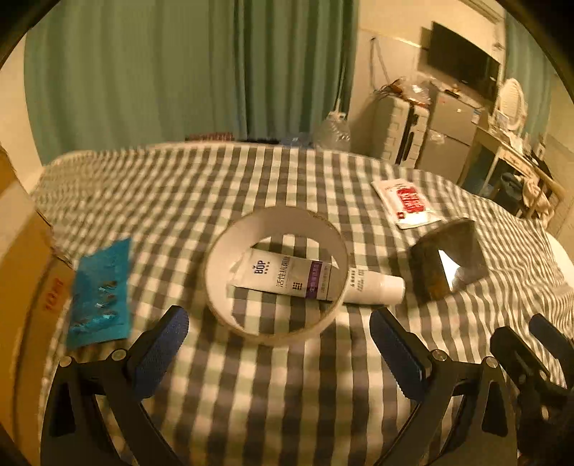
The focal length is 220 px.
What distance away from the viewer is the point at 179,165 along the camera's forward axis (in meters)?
0.231

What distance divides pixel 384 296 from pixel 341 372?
5.3 centimetres

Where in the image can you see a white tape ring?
(276,272)

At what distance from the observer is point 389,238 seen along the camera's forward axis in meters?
0.165

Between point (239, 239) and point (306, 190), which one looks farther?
point (306, 190)

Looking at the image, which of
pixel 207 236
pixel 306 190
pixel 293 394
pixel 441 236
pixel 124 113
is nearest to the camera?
pixel 293 394

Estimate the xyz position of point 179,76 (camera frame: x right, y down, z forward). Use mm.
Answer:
(-515, -885, 815)

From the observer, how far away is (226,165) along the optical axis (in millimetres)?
226

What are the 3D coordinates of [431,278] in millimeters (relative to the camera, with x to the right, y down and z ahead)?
(103, 22, 121)

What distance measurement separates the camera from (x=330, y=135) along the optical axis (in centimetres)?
112.6

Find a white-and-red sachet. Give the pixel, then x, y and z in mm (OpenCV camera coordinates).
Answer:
[407,203], at (128, -42, 189)

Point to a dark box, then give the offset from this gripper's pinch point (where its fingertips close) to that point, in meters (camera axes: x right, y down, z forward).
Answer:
(448, 262), offset (0.113, -0.023, -0.016)

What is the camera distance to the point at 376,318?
95 millimetres

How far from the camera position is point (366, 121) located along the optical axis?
142.2 centimetres

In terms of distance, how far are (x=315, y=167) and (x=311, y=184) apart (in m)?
0.029

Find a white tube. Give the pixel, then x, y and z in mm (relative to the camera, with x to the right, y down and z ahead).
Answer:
[305, 281], at (17, 23, 136)

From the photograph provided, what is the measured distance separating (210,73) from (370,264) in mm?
1560

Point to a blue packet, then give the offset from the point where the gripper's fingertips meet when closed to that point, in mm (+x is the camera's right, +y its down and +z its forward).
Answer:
[100,287], offset (-131, -3, -8)

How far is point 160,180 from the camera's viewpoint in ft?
0.706

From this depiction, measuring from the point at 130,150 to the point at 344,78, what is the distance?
1653 millimetres

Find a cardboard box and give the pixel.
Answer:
(25, 280)

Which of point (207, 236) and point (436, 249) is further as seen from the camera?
point (207, 236)

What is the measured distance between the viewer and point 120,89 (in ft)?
1.636
